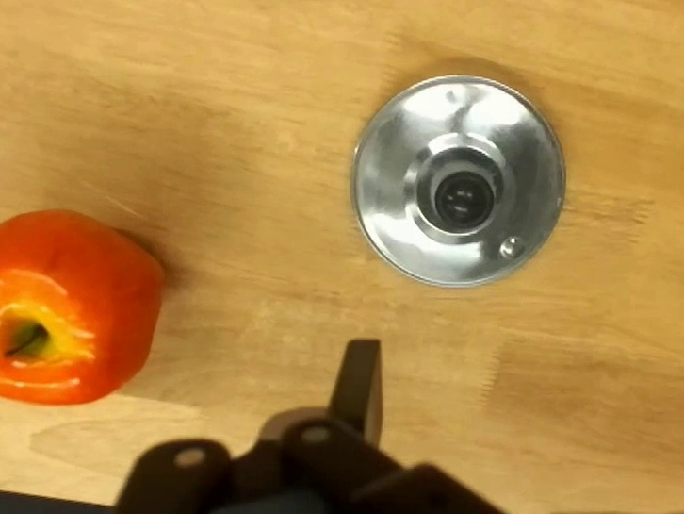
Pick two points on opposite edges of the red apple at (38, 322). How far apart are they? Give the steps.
Actual size ≈ 7.5 cm
Edges: (19, 401), (67, 211)
Apparent size = √((67 − 19)² + (401 − 211)²) = 196 px
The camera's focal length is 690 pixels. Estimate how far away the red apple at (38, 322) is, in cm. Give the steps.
Depth = focal length × actual size / apparent size = 690 × 7.5 / 196 = 26.4 cm
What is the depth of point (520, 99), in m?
0.30
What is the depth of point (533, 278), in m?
0.34
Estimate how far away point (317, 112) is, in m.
0.31
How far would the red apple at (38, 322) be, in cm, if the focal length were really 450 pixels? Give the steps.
Depth = focal length × actual size / apparent size = 450 × 7.5 / 196 = 17.2 cm
